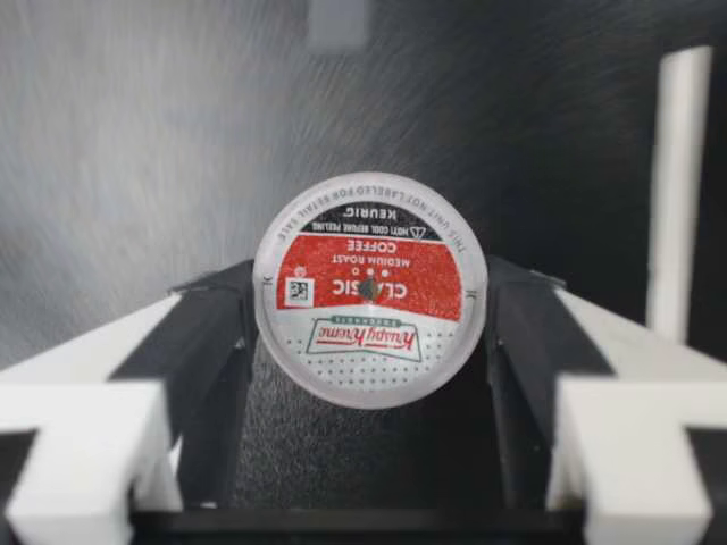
The distance between the lens and the spot at pixel (267, 386) is 9.1 in.
The real-world distance between the spot at pixel (384, 160) and the spot at pixel (478, 161) is approximately 1.1 in.
The spot at pixel (274, 416) is at a depth of 9.1 in.
The distance from the camera to the spot at pixel (637, 252) comes out to 8.6 in.
The distance from the camera to the spot at pixel (414, 115) comes out to 8.8 in.
The picture puts the spot at pixel (478, 161) at a depth of 8.7 in.
The spot at pixel (122, 204) appears at a camera distance of 9.2 in.
